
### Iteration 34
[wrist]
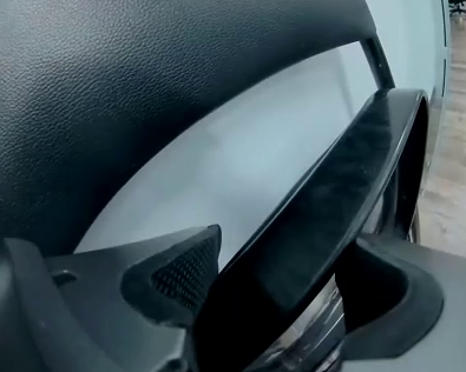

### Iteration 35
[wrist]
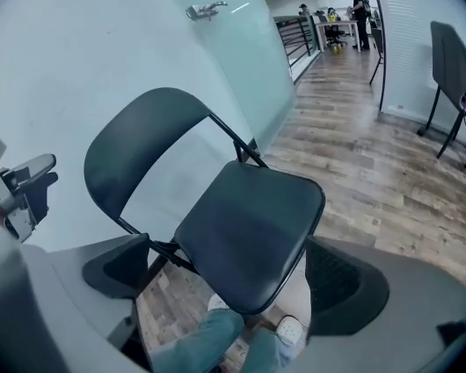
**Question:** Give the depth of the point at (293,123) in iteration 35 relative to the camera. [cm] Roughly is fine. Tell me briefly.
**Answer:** 111 cm from the camera.

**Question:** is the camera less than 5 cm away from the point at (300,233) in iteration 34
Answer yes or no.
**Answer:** no

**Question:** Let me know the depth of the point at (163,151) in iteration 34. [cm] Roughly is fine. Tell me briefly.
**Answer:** 14 cm from the camera.

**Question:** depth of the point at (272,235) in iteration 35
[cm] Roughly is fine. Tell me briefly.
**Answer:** About 33 cm from the camera.

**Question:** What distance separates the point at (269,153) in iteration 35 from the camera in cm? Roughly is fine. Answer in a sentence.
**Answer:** I'd estimate 104 cm.

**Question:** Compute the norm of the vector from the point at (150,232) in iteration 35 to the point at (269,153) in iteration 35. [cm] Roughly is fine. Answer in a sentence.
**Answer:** I'd say 102 cm.

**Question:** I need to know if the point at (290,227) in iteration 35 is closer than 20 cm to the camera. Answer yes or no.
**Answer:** no

